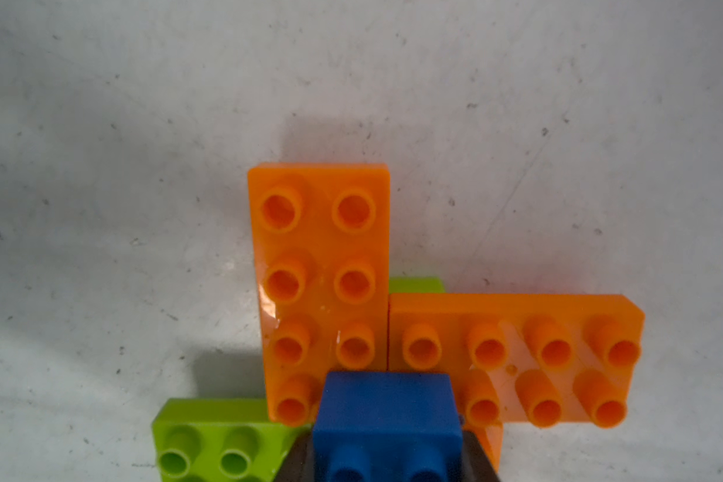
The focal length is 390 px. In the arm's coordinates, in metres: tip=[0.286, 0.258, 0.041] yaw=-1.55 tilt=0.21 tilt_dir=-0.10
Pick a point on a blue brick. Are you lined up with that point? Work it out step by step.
Blue brick: at (386, 409)
Spot straight below the gripper: (394, 456)
Error right in the image ≈ -0.002 m
Error up in the image ≈ 0.016 m
Image right, in the arm's axes = (cos(yaw), sin(yaw)) = (cos(-1.55), sin(-1.55)) = (0.021, -1.000)
Image up, in the arm's axes = (-sin(yaw), cos(yaw)) = (1.000, 0.021)
Move = error right × image right + error up × image up = -0.002 × (0.021, -1.000) + 0.016 × (1.000, 0.021) = (0.016, 0.002) m
Goal = tip + move = (0.286, 0.258) + (0.016, 0.002) = (0.302, 0.260) m
Distance to move = √(0.016² + 0.002²) = 0.016 m
Lined up (within 0.02 m)? 0.016 < 0.02, so yes
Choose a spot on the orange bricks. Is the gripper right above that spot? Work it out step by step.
Orange bricks: at (321, 276)
Spot straight below the gripper: (394, 456)
Error right in the image ≈ -0.017 m
Error up in the image ≈ 0.040 m
Image right, in the arm's axes = (cos(yaw), sin(yaw)) = (cos(-1.55), sin(-1.55)) = (0.021, -1.000)
Image up, in the arm's axes = (-sin(yaw), cos(yaw)) = (1.000, 0.021)
Move = error right × image right + error up × image up = -0.017 × (0.021, -1.000) + 0.040 × (1.000, 0.021) = (0.040, 0.018) m
Goal = tip + move = (0.286, 0.258) + (0.040, 0.018) = (0.326, 0.276) m
Distance to move = √(0.040² + 0.018²) = 0.044 m
Lined up (within 0.02 m)? 0.044 ≥ 0.02, so no
